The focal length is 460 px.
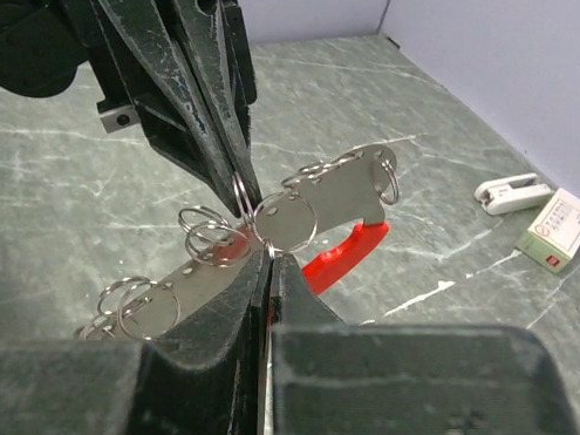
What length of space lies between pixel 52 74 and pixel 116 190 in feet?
0.777

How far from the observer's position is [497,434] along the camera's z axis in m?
0.030

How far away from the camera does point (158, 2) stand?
177 millimetres

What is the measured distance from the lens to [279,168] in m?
0.570

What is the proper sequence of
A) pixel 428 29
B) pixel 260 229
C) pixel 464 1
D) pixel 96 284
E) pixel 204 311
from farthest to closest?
pixel 428 29 → pixel 464 1 → pixel 96 284 → pixel 260 229 → pixel 204 311

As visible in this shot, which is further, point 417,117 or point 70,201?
point 417,117

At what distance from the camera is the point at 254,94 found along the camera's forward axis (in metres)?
0.235

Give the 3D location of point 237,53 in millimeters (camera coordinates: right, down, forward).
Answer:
(-25, -77, 213)

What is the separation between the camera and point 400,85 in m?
0.768

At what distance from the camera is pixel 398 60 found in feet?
2.709

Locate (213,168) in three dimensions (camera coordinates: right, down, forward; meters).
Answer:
(-0.030, -0.019, 0.179)

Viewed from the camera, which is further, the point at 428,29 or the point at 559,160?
the point at 428,29

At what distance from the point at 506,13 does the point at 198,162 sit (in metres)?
0.664

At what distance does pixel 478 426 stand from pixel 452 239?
1.792 feet

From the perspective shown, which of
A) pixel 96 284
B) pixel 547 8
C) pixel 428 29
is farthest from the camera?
pixel 428 29

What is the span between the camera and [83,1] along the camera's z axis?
0.595 ft

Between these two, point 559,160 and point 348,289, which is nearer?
point 348,289

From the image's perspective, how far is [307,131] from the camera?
0.630m

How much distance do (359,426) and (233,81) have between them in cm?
18.6

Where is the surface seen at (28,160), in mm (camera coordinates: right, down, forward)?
(-288, -63, 503)

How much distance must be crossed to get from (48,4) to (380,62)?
0.654 m

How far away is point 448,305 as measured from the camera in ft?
1.572

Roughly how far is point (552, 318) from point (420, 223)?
0.567 feet
